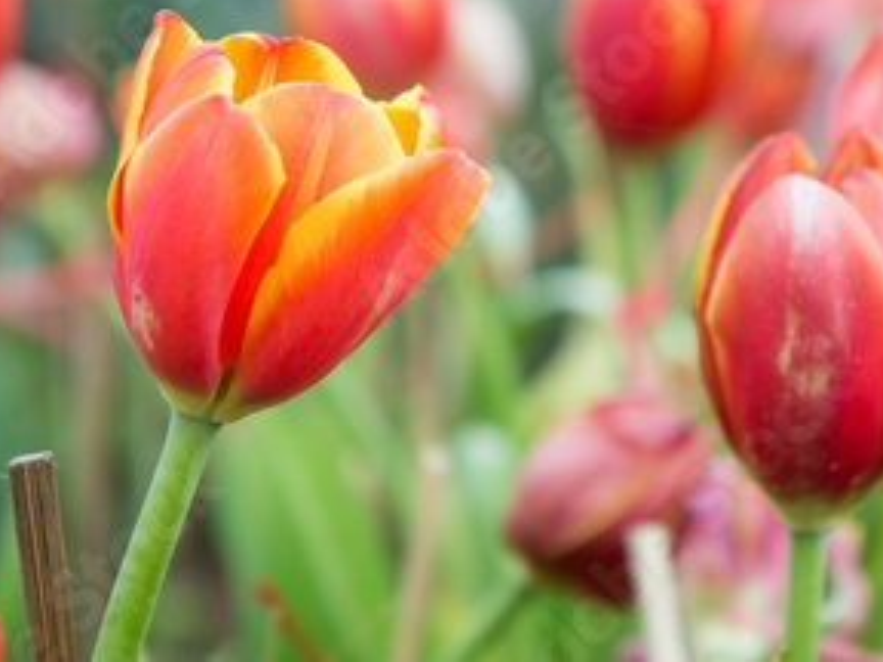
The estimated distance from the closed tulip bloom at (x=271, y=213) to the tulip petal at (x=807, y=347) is 9.6 centimetres.
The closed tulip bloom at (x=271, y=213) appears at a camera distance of 39.5 centimetres.
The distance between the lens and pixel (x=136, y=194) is 39.3 centimetres.
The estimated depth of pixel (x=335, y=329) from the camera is 39.0 centimetres.
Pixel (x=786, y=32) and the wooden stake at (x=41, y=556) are 60.6 centimetres apart.
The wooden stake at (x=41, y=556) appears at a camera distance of 37.6 centimetres.
